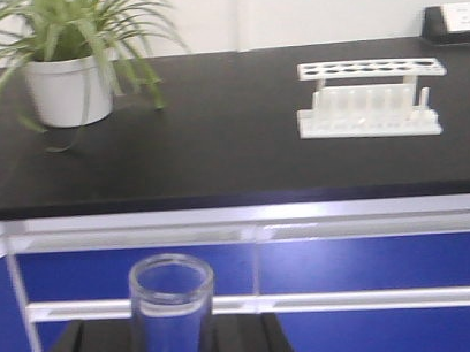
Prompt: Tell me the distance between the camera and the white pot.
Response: 100.9 cm

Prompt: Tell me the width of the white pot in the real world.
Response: 14.2 cm

